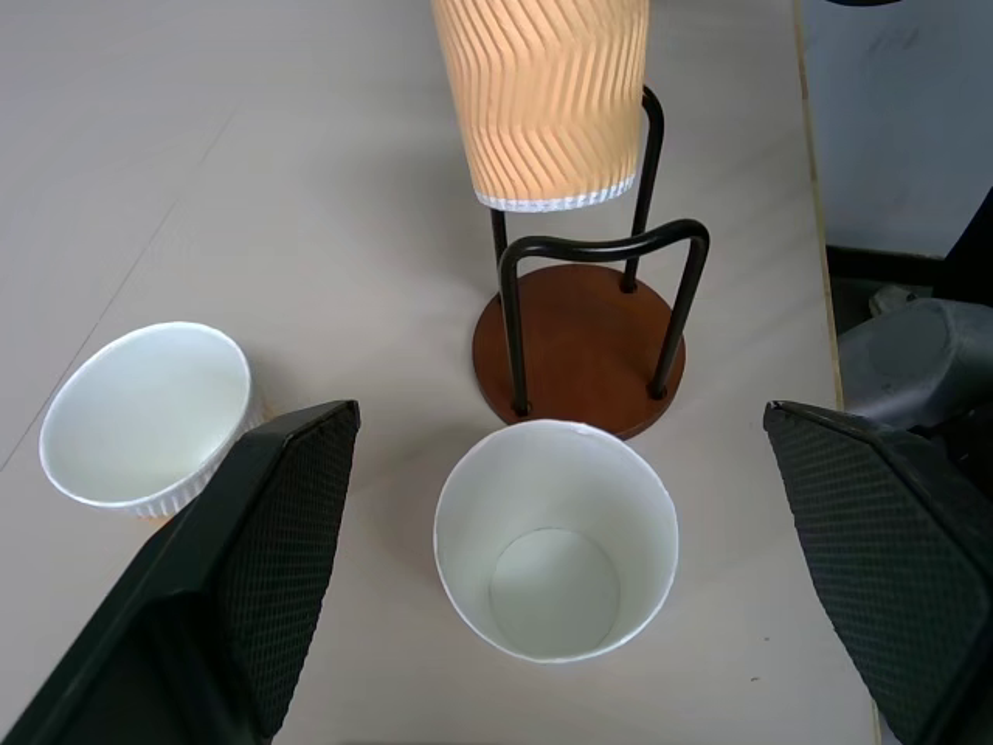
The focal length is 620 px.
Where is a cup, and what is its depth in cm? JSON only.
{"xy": [146, 419], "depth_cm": 25.2}
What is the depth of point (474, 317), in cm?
33.1
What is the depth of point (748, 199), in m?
0.357
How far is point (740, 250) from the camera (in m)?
0.338
